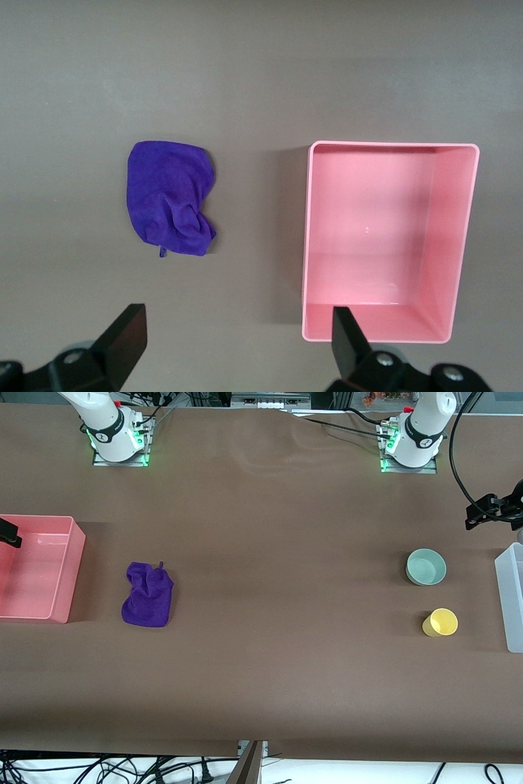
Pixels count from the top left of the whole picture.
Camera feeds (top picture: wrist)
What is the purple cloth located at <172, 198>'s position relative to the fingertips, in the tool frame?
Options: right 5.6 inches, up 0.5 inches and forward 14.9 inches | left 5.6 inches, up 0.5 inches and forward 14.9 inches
left 5.6 inches, up 0.5 inches and forward 14.9 inches
